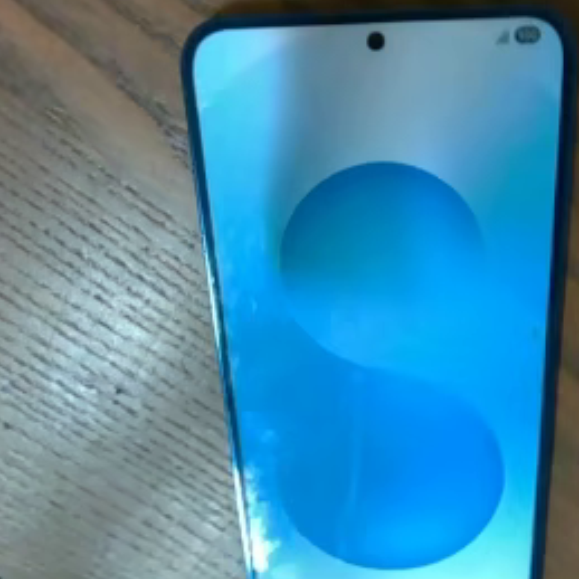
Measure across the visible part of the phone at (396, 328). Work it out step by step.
Actual span ≈ 7.5 cm
Endpoints: (217, 333), (557, 324)
Apparent span = √((557 - 217)² + (333 - 324)²) = 340 px
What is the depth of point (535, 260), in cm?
15.3
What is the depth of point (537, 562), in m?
0.19
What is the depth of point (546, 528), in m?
0.19
